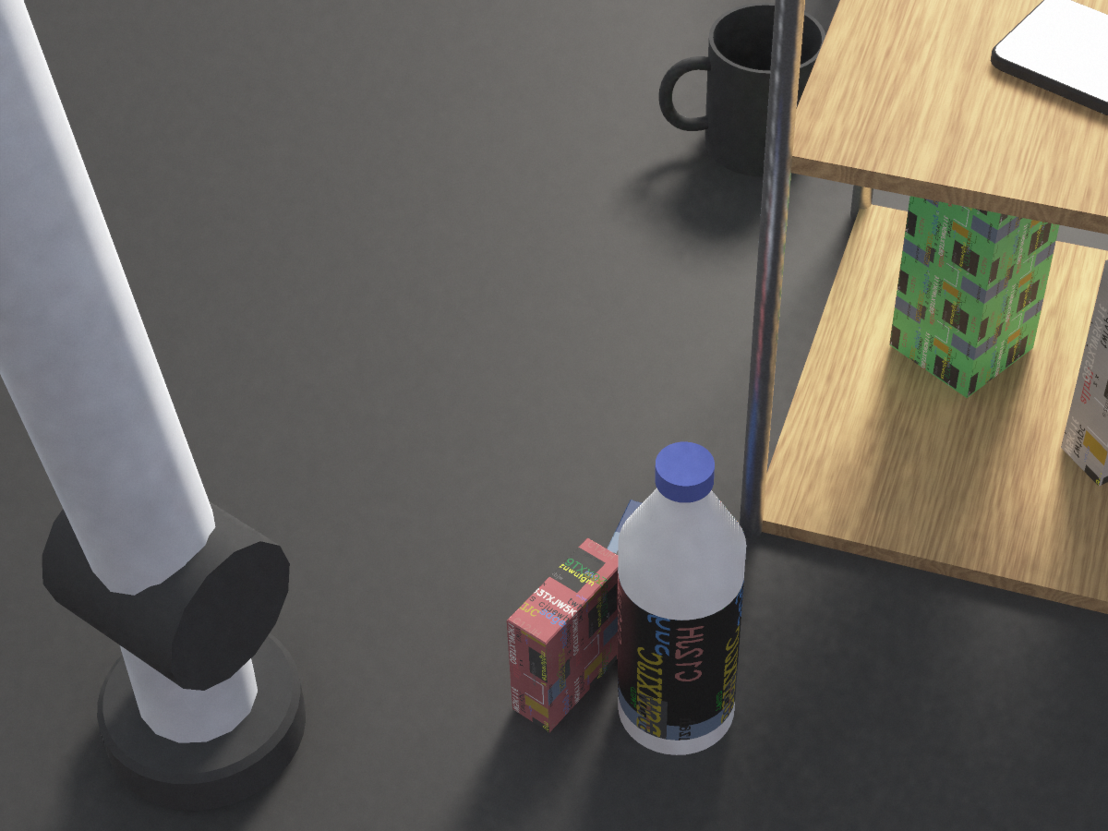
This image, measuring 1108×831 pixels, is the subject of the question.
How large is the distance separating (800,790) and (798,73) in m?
0.40

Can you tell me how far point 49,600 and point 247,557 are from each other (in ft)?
0.85

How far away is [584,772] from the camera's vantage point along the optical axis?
1.15 m

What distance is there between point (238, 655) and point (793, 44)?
16.85 inches

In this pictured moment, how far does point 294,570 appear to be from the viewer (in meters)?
1.25

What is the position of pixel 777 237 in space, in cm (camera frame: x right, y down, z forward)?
(12.0, -9.5, 108.0)

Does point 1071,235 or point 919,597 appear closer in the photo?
point 919,597

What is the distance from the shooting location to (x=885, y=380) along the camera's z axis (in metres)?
1.34

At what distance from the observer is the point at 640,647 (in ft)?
3.59

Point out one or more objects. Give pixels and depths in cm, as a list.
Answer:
- box [564,635]: 112.1 cm

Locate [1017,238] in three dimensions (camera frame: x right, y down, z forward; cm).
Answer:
(28.5, -10.9, 124.3)

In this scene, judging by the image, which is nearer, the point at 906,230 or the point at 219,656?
the point at 219,656

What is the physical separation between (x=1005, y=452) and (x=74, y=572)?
59.3 cm

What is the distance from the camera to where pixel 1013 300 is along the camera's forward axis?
1.29m

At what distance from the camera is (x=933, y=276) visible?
1286 millimetres

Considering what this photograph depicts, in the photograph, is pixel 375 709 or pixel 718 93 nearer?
pixel 375 709

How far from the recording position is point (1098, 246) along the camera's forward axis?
143.8 centimetres

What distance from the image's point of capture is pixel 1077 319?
1.37 metres
